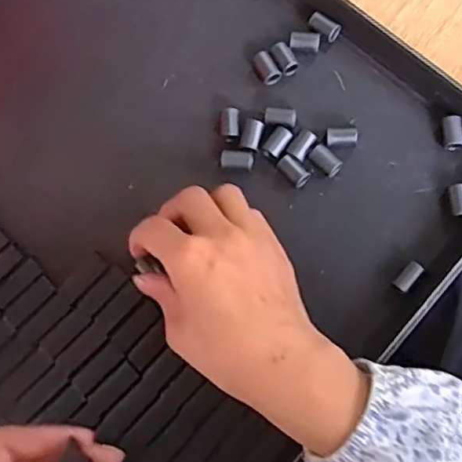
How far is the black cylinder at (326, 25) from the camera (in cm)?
41.6
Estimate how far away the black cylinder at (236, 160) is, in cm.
38.9
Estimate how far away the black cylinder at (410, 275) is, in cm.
36.5
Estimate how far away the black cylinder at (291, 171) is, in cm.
38.6
